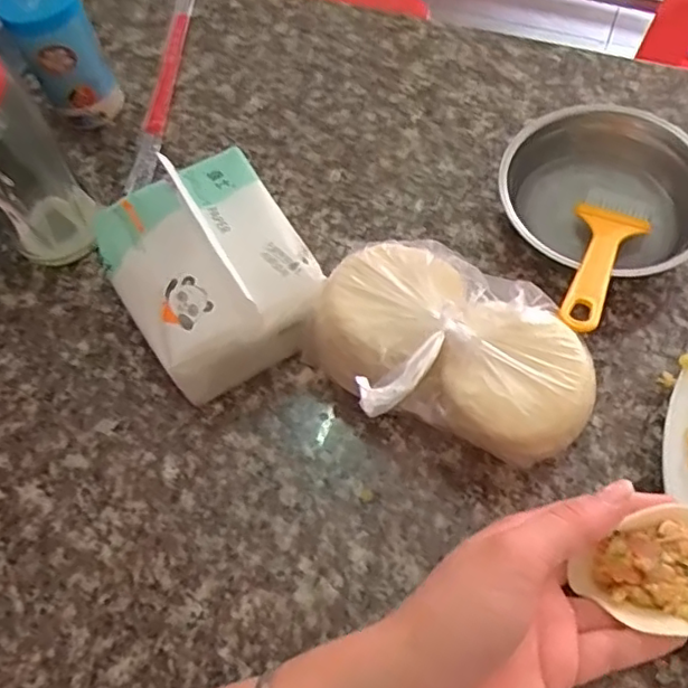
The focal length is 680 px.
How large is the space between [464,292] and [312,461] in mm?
120

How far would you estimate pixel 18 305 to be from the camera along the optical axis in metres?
0.413

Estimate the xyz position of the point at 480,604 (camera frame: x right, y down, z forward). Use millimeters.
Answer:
(48, 91, 237)

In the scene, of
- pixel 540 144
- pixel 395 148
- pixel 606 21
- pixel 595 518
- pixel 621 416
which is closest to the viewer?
pixel 595 518

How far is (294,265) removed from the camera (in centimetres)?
34.5

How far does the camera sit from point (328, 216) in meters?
0.434

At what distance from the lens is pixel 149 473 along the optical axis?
1.197 ft

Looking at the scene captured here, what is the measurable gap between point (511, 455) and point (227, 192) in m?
0.207

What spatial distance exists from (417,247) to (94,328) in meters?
0.200

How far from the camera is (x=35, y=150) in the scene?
1.238ft

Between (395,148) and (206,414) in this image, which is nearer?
(206,414)

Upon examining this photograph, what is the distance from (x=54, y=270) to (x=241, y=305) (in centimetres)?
16.0

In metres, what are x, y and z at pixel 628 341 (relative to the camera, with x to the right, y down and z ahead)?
(0.161, -0.001, 0.377)

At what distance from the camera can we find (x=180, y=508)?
0.353 metres

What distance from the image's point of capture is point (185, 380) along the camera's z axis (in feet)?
1.143

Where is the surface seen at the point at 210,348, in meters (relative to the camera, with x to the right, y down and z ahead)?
(-0.066, 0.002, 0.338)

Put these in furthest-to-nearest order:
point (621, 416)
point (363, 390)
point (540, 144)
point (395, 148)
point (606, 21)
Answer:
point (606, 21) > point (395, 148) > point (540, 144) > point (621, 416) > point (363, 390)

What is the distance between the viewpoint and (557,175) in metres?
0.422

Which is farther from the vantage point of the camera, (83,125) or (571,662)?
(83,125)

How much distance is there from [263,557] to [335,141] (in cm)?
27.6

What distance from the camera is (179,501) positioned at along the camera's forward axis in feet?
1.164

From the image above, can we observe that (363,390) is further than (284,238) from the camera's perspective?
No

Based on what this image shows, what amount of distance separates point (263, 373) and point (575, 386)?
0.561 ft
